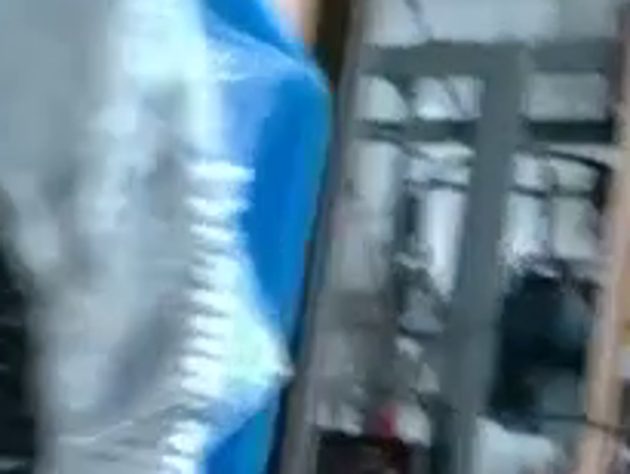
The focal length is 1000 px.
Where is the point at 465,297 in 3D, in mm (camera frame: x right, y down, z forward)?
(450, 198, 3396)

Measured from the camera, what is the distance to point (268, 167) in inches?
8.21

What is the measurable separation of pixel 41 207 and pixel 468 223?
3341 mm

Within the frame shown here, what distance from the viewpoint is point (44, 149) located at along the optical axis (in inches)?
4.60

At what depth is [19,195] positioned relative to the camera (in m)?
0.115

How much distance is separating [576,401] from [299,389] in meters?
3.112

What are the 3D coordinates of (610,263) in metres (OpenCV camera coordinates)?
(0.855, 0.093, 3.363)

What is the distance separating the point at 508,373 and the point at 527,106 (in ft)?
2.759

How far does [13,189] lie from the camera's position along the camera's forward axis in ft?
0.377

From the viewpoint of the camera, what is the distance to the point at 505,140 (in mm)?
3437

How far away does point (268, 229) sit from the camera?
207 millimetres

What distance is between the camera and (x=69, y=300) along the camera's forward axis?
120mm

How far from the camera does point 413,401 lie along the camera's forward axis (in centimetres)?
313.9

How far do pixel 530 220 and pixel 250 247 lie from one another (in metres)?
3.307

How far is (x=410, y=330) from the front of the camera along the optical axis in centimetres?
334.6

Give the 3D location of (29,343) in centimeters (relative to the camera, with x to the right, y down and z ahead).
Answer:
(-3.4, 1.3, 11.8)
